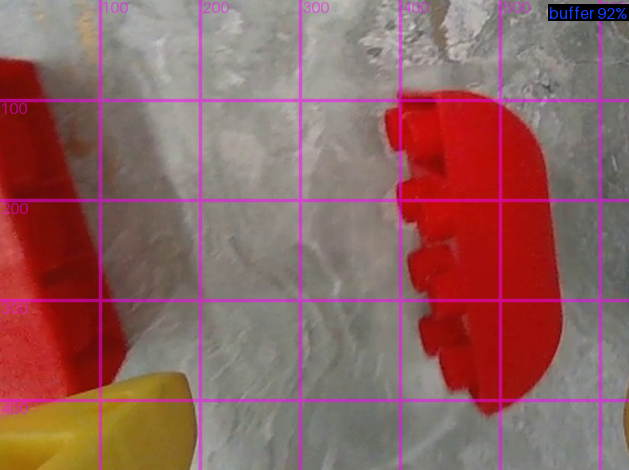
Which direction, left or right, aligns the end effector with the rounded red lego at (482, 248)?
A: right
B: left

A

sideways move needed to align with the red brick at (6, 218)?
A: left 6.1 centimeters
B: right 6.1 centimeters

A

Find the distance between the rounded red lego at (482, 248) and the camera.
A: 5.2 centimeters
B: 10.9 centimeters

B

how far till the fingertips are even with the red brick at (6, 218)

0.9 centimeters

